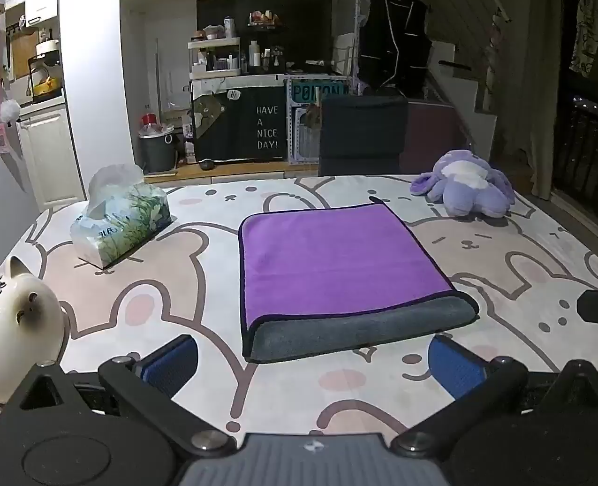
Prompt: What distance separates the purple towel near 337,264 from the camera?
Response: approximately 51.2 cm

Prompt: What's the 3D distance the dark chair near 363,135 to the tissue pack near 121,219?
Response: approximately 108.8 cm

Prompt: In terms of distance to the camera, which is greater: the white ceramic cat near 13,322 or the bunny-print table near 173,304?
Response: the bunny-print table

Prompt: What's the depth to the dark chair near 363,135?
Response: approximately 136.7 cm

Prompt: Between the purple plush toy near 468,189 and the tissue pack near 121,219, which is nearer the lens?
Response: the tissue pack

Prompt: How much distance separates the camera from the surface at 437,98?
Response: approximately 213.7 cm

